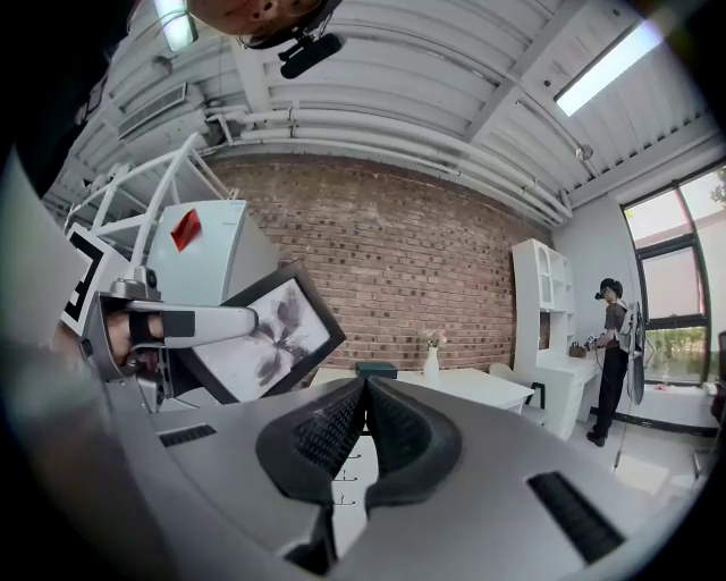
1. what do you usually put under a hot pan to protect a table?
a trivet
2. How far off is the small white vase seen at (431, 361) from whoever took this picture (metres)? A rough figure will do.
1.1
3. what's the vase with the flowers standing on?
It's standing on the white table in front of the back wall.
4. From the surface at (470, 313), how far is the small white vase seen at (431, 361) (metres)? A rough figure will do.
0.6
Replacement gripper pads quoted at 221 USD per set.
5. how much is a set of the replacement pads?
221 USD
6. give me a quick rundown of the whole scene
It's a fisheye view of a bright room with a white ceiling, exposed pipes and a brick wall at the back. A gripper fills the foreground, with a framed flower picture and a pale fridge-like cabinet on the left. On the right, someone wearing a headset stands by a white shelving unit near tall windows.
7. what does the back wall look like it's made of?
It looks like reddish-brown brick.
